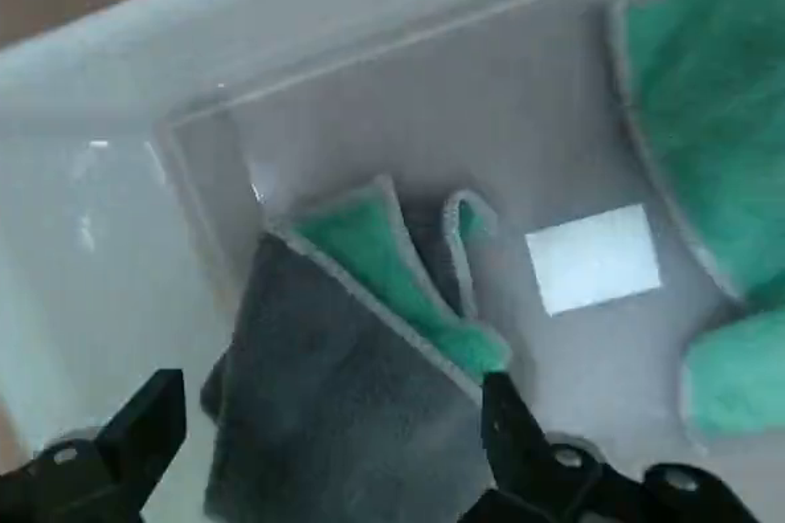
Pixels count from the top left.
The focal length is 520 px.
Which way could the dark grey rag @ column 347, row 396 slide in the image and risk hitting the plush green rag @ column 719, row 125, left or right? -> Right
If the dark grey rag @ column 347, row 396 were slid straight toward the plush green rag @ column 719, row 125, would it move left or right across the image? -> Right
